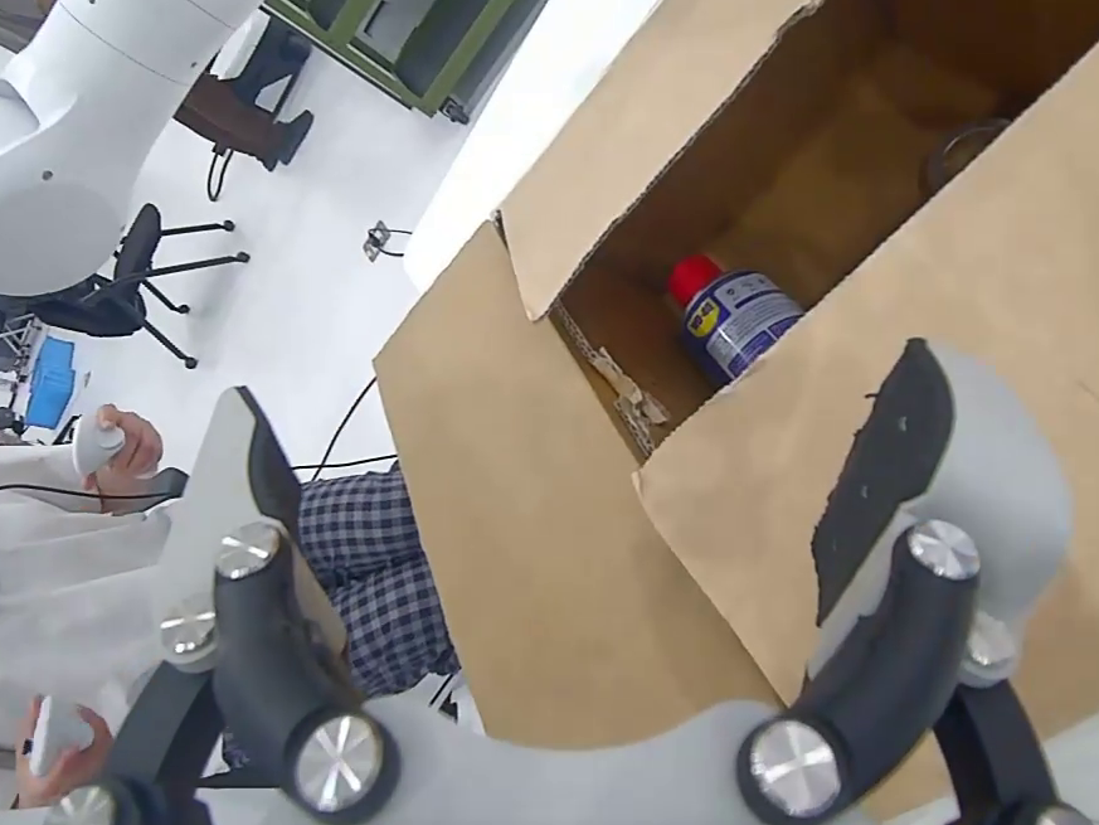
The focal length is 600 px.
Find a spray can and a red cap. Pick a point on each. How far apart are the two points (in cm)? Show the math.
Spray can: at (739, 312), depth ≈ 31.3 cm
Red cap: at (694, 271), depth ≈ 35.4 cm
Difference across the image ≈ 3.2 cm
Depth difference = 35.4 − 31.3 = 4.1 cm
Total distance = √(difference across the image² + depth difference²) = √(3.2² + 4.1²) = 5.2 cm
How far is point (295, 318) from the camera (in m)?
2.267
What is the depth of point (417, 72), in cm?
179.0
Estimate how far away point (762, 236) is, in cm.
39.5
